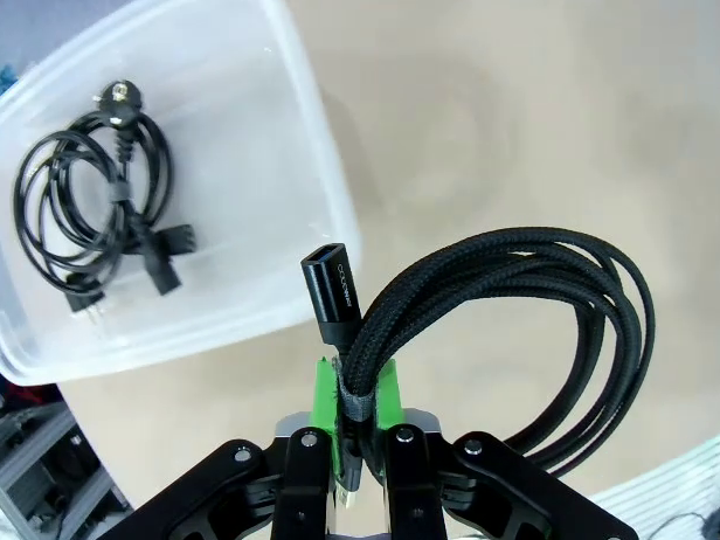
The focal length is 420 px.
Is the point at 103,442 or is the point at 523,373 the farther one from the camera? The point at 103,442.
What distance separates the point at 132,319 from the camera? Around 36.4 centimeters.
At what distance from the camera does the point at 63,77 appear? Around 22.1 centimeters.
How far back from the lens is the point at 690,383? Around 34.4 centimeters.
Tell which is farther away: the point at 117,364 or the point at 393,172. The point at 393,172.
Between the point at 63,77 and the point at 103,442, what's the distance? Around 40.4 centimeters.
how far is the point at 393,172 from the point at 523,373 in real life Around 20.8 centimeters.
